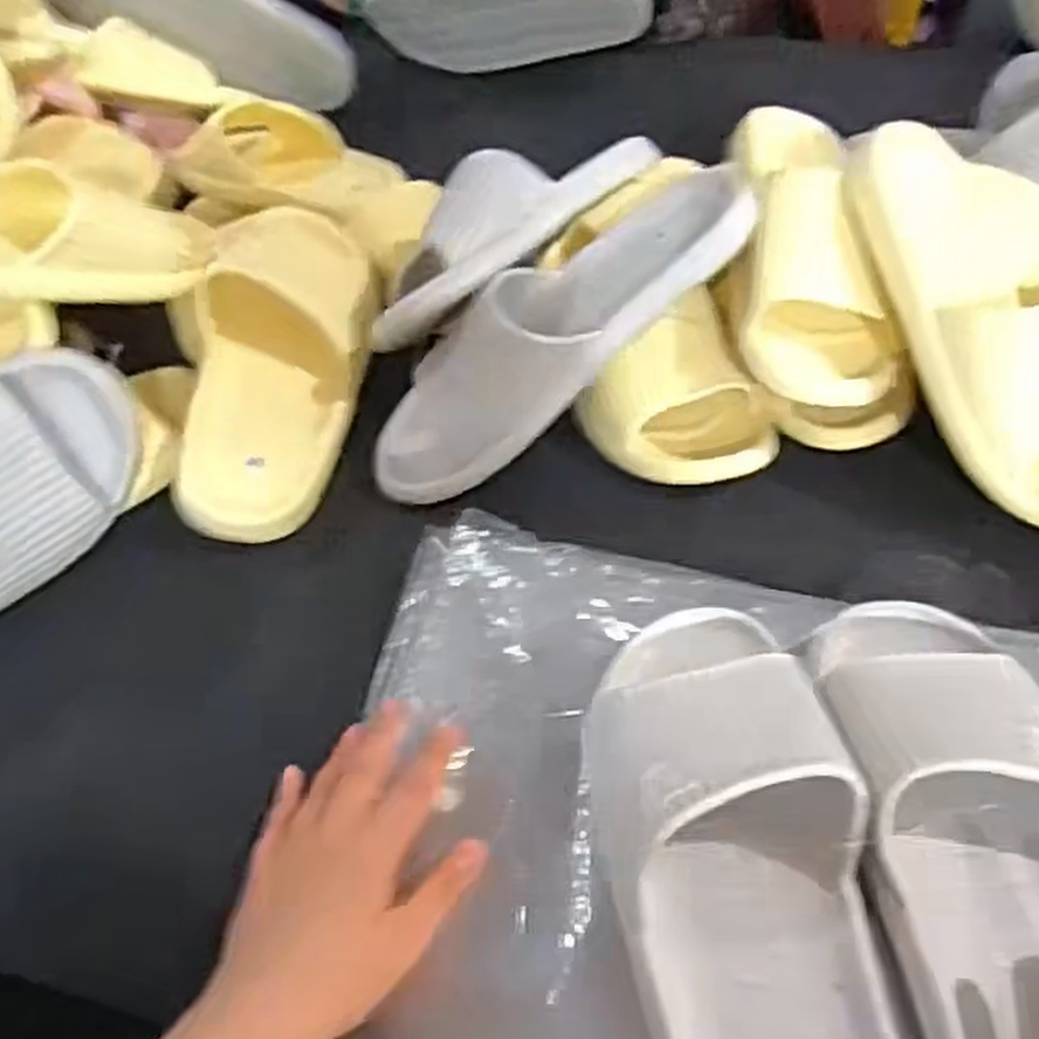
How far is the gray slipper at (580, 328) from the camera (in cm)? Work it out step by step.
Edges: (377, 486), (727, 165)
Physical size parallel to the image plane: about 28.8 cm
Size in pixels = sqrt((727 - 377)^2 + (486 - 165)^2) = 475 px
Focal length: about 930 px
Depth = focal length * physical size / size in pixels = 930 * 28.8 / 475 = 56.4 cm
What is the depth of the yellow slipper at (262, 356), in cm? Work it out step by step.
Edges: (295, 207), (242, 544)
Physical size parallel to the image plane: about 22.4 cm
Size in pixels = sqrt((295 - 242)^2 + (544 - 207)^2) = 341 px
Depth = focal length * physical size / size in pixels = 930 * 22.4 / 341 = 61.1 cm
